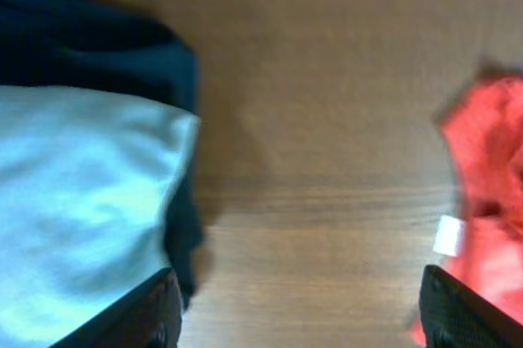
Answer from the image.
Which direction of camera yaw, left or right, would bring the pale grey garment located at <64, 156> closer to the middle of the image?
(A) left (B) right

A

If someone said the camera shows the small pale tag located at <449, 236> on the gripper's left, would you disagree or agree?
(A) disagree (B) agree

A

